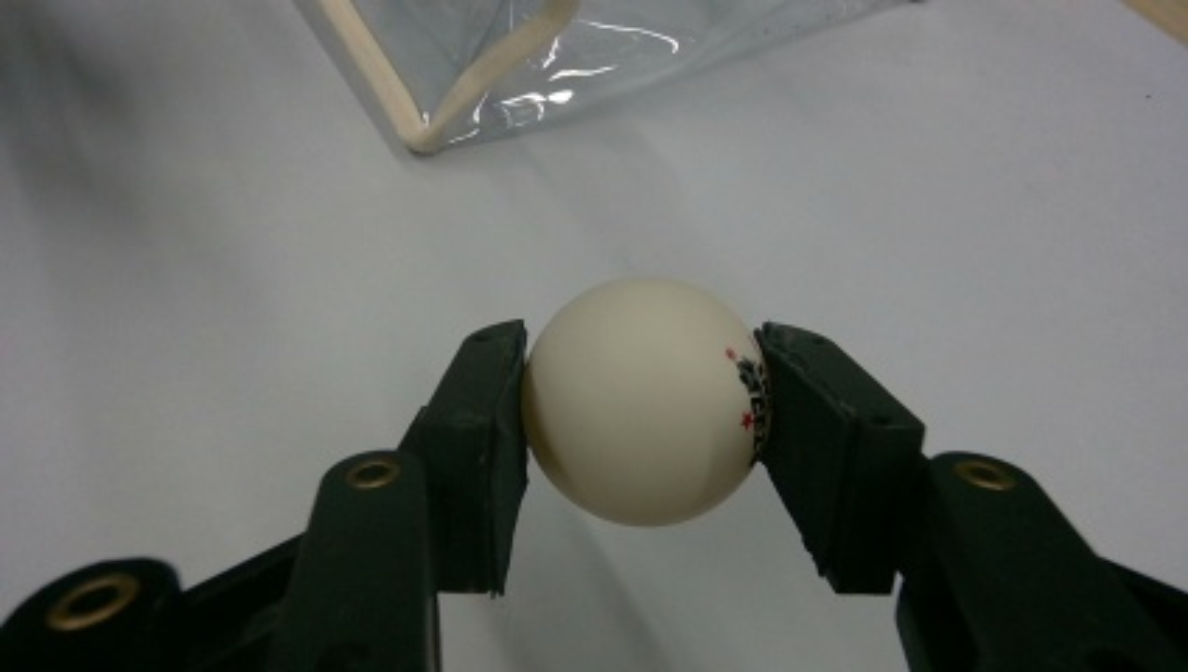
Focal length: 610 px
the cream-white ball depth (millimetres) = 70
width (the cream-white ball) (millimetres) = 31
